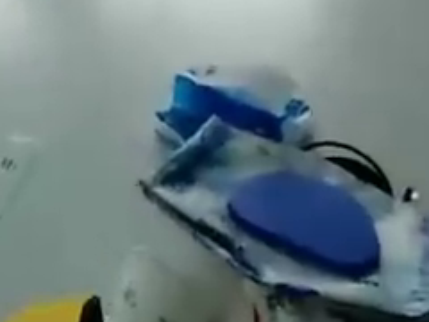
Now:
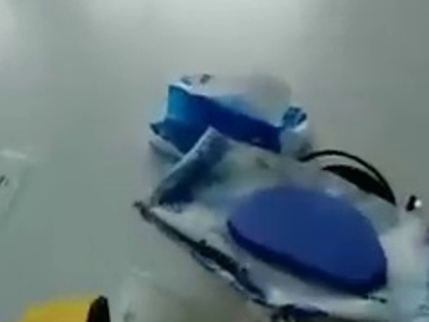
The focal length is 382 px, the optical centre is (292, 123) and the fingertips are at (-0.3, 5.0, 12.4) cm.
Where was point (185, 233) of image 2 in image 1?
[185, 212]
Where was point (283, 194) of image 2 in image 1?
[283, 179]
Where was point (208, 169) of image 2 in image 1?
[210, 153]
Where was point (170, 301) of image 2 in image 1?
[169, 278]
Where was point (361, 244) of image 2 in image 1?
[357, 230]
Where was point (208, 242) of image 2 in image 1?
[206, 220]
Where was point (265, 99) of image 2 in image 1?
[268, 90]
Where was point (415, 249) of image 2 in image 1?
[410, 236]
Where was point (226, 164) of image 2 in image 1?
[228, 150]
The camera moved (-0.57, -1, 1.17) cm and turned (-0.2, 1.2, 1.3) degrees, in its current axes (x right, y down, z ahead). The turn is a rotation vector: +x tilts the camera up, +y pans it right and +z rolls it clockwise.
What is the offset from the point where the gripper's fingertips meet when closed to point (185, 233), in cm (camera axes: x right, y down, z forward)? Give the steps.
Same point in image 1: (185, 212)
Lens distortion: too large to triangulate
Estimated depth: about 23.5 cm
Right of the camera: about -7.0 cm
Down from the camera: about 7.2 cm
Offset = (right, down, depth) - fingertips = (-7.0, 7.2, 23.5) - (-0.3, 5.0, 12.4) = (-6.7, 2.2, 11.1) cm
Between the fingers? no
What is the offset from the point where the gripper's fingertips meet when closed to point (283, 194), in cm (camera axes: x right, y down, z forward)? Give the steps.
Same point in image 1: (283, 179)
Lens distortion: small
Without the rotation = (283, 179) rotated by (0.2, -1.2, -1.3) degrees = (276, 178)
Parallax in y = 178 - 194 = -16 px
Pixels from centre = 178 - 123 = 55 px
Depth = (focal length * move down - pixels from centre * move ahead) / parallax = (382 * (-1) - 55 * 1.17) / (-16) = (-382 - 64.35) / (-16) = -446.35 / (-16) = 27.9 cm
Right of the camera = (x - centre x) * depth / focal length = (283 - 292) * 27.9 / 382 = -0.7 cm
Down from the camera = (y - centre y) * depth / focal length = (194 - 123) * 27.9 / 382 = 5.2 cm
Offset = (right, down, depth) - fingertips = (-0.7, 5.2, 27.9) - (-0.3, 5.0, 12.4) = (-0.4, 0.2, 15.5) cm
Between the fingers? no
